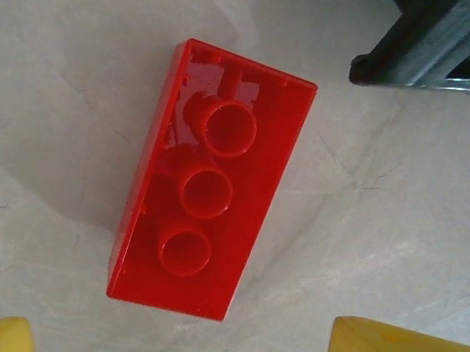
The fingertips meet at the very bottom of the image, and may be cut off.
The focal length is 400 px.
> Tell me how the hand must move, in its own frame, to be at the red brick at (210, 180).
right: 0.7 cm, up: 3.2 cm, forward: 1.8 cm
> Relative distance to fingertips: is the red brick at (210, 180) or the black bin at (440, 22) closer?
the red brick
